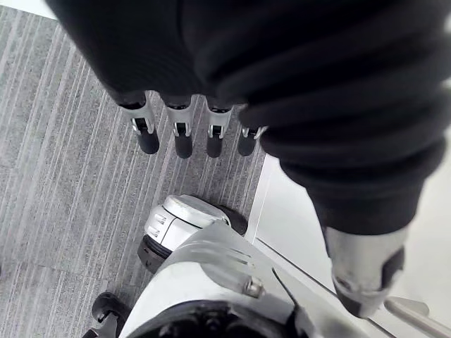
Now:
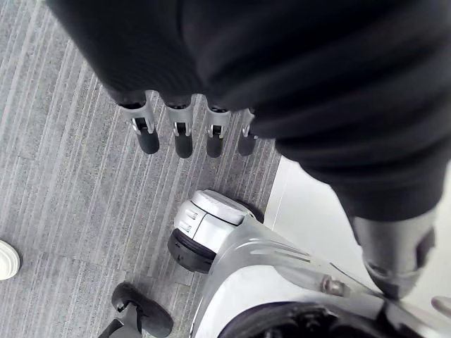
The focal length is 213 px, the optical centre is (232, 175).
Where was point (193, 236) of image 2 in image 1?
[161, 241]
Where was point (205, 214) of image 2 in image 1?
[174, 218]
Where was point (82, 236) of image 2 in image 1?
[62, 245]
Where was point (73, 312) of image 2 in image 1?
[53, 323]
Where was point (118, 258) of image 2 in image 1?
[100, 266]
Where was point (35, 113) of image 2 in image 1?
[15, 121]
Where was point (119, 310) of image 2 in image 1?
[99, 320]
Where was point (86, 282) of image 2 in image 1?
[66, 292]
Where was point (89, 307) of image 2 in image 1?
[70, 318]
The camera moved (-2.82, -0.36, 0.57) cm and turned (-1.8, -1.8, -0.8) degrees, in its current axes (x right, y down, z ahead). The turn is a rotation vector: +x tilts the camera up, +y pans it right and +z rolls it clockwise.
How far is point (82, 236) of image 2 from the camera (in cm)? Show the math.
Match in image 1: (62, 245)
Lens distortion: small
Without the rotation = (62, 245) rotated by (1.8, 1.8, 0.8) degrees = (73, 234)
Disparity in x = 73 - 82 = -9 px, too small to triangulate
Depth: about 54.5 cm
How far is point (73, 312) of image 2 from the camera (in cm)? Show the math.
Match in image 1: (53, 323)
Lens distortion: small
Without the rotation = (53, 323) rotated by (1.8, 1.8, 0.8) degrees = (66, 307)
Disparity in x = 66 - 73 = -7 px, too small to triangulate
Depth: about 55.1 cm
